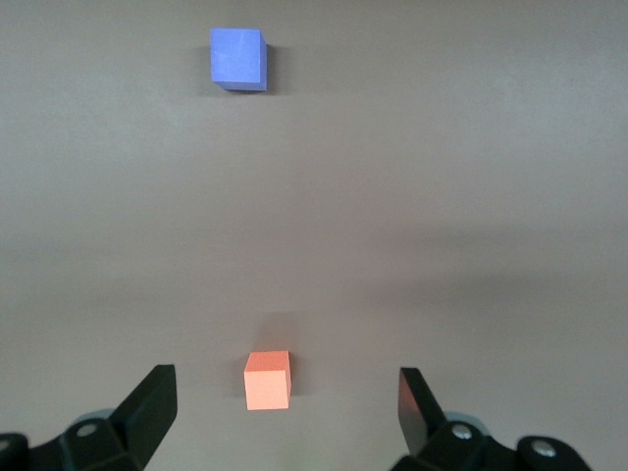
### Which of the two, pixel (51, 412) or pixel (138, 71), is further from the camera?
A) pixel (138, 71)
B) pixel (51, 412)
B

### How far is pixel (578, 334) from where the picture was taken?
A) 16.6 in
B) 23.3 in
B

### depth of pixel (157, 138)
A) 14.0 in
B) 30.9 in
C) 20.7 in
C

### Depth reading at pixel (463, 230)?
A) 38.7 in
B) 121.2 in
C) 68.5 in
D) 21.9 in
D

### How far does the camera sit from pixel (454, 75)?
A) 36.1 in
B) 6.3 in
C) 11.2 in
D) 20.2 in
D

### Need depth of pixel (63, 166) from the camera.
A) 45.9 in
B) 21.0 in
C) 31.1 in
B

